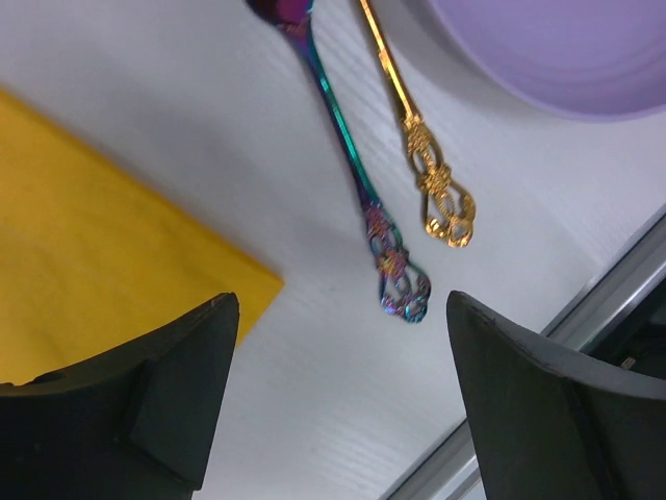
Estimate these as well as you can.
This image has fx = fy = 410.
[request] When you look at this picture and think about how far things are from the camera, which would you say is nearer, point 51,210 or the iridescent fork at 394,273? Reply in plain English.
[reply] Looking at point 51,210 and the iridescent fork at 394,273, the camera sits closer to point 51,210.
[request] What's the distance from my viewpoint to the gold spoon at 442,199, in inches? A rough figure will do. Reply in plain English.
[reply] The distance between the lens and the gold spoon at 442,199 is 7 inches.
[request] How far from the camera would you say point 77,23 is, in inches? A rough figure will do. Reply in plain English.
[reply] The distance between the lens and point 77,23 is 5 inches.
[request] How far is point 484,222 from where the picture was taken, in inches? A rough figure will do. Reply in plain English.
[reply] The depth of point 484,222 is 8 inches.
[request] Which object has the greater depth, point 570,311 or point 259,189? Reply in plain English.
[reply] Between point 570,311 and point 259,189, the one lying at greater depth is point 570,311.
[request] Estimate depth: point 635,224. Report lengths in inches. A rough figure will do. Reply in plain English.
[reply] Point 635,224 appears at a camera distance of 8 inches.
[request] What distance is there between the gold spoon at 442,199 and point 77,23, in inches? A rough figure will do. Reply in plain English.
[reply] The actual distance between the gold spoon at 442,199 and point 77,23 is close to 6 inches.
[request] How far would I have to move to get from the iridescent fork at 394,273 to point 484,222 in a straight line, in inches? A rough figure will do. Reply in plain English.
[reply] The real-world distance between the iridescent fork at 394,273 and point 484,222 is approximately 2 inches.
